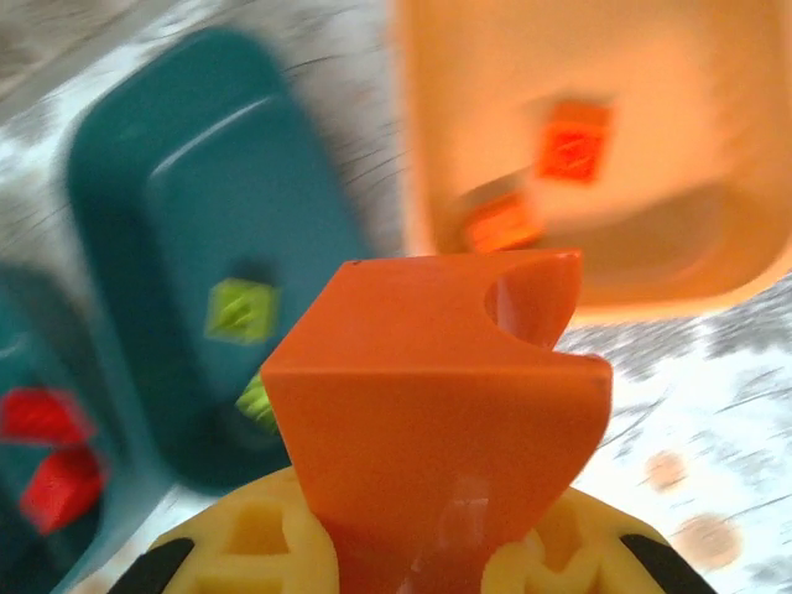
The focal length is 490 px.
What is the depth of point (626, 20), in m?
0.261
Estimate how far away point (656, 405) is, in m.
0.253
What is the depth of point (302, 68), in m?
0.319
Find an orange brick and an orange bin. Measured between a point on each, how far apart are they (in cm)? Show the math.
Orange brick: at (433, 408), depth ≈ 5.8 cm
Orange bin: at (693, 124), depth ≈ 25.0 cm
Offset in the image plane ≈ 18.2 cm
Depth offset = 25.0 - 5.8 = 19.2 cm
Straight-line distance = √(offset in the image plane² + depth offset²) = √(18.2² + 19.2²) = 26.5 cm
